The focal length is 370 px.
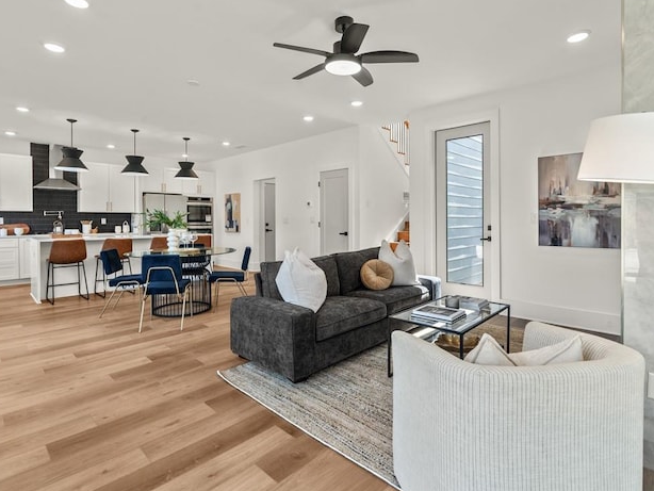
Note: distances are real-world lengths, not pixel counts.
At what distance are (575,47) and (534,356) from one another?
3.37m

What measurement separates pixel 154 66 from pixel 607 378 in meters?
4.30

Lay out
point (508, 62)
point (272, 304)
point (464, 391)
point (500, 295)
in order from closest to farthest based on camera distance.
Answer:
point (464, 391) → point (272, 304) → point (508, 62) → point (500, 295)

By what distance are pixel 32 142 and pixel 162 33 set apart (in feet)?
19.1

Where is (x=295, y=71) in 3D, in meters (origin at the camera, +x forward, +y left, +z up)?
(3.92, 0.33, 1.84)

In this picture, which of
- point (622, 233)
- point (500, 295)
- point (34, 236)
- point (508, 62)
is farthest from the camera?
point (34, 236)

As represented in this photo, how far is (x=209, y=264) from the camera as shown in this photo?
5608mm

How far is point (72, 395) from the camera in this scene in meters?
2.48

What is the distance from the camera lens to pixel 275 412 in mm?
2261

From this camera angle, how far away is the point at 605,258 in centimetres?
384

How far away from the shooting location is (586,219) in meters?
3.93

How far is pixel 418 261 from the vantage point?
17.5 feet

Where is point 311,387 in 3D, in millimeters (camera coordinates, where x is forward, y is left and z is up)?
(2574, 107, -990)

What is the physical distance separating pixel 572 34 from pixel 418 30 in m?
1.33

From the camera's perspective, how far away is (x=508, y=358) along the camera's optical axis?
1.32 m

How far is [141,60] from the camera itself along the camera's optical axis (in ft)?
11.8

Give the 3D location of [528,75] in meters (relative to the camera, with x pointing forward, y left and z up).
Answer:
(3.99, -2.18, 1.84)

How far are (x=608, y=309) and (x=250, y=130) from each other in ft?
18.5

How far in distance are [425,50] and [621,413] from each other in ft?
10.7

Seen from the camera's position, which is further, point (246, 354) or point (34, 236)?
point (34, 236)

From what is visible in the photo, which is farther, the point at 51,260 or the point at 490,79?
the point at 51,260

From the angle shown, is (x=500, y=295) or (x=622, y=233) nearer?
(x=622, y=233)

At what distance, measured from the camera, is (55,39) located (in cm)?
318
